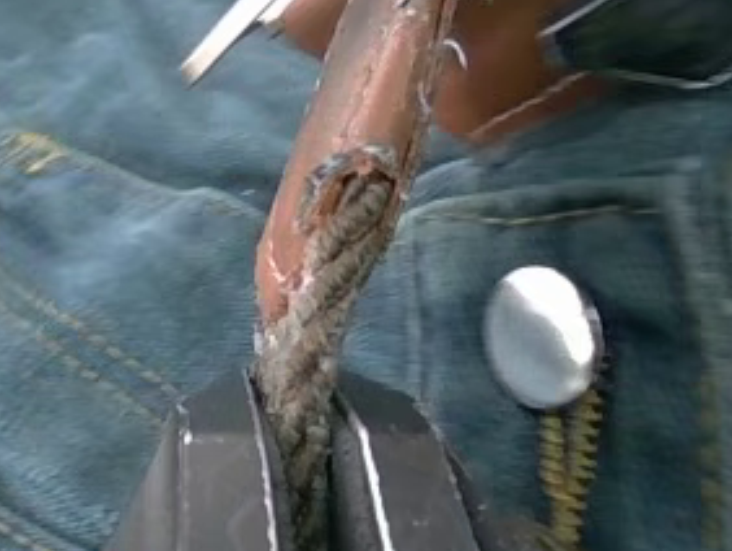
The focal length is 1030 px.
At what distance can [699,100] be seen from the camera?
0.468ft

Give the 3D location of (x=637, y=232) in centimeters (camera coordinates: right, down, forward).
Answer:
(3.5, -0.5, 14.3)

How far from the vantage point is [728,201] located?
142mm

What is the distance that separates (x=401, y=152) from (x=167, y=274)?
0.336 feet

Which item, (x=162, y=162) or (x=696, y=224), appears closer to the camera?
(x=696, y=224)

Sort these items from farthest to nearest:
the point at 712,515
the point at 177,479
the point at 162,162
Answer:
the point at 162,162
the point at 712,515
the point at 177,479

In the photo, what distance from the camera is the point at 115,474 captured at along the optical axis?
0.152 metres

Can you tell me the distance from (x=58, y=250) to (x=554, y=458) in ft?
0.333

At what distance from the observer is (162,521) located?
6.6 cm

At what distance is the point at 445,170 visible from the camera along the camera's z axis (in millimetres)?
168

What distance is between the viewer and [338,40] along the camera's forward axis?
0.104m

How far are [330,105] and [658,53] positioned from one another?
0.056 meters

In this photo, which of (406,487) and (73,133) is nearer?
(406,487)

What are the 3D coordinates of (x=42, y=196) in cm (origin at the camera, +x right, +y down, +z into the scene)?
(-6.6, -1.6, 20.0)

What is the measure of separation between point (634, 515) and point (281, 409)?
2.67 inches

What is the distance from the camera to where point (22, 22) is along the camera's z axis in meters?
0.250

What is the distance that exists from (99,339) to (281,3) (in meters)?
0.067

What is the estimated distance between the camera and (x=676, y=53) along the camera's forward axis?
0.131 metres

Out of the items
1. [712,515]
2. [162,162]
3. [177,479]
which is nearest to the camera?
[177,479]

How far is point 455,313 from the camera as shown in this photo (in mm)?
151

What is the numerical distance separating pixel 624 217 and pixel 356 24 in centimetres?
5.7

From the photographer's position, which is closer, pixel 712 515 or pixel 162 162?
pixel 712 515

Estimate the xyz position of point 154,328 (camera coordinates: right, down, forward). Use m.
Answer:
(-0.036, 0.009, 0.170)
